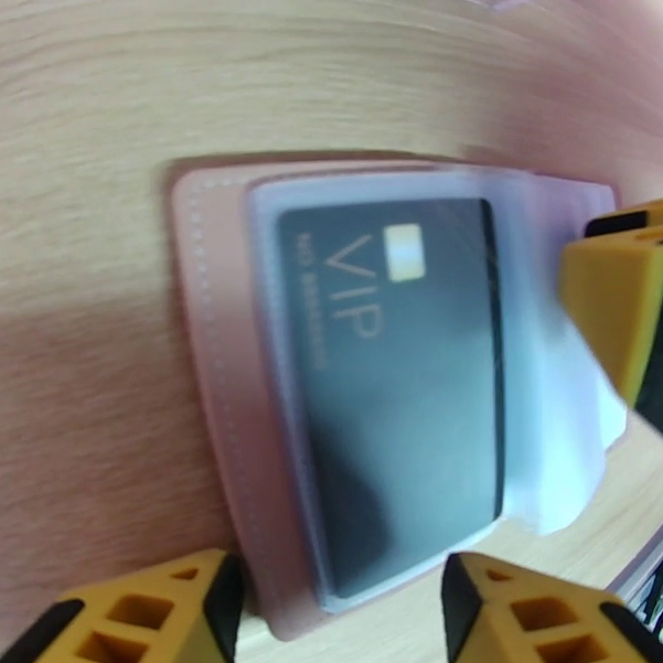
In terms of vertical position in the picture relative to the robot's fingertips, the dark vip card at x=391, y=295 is further up.
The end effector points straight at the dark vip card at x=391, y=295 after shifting 0.4in to the right and 1.9in up.
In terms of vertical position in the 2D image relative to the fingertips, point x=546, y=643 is further down.
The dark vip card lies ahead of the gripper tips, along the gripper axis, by 1.3in.
